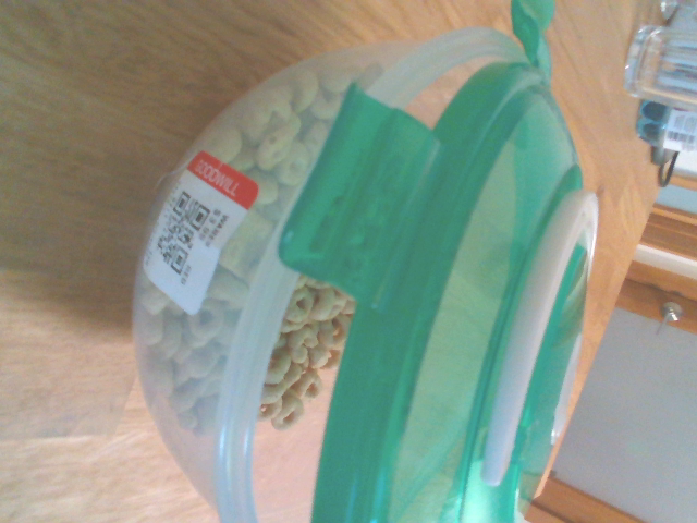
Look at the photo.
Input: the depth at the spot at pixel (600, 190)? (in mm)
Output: About 699 mm
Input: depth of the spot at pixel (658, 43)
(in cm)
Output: About 60.0 cm
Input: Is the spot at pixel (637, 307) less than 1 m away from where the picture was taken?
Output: No
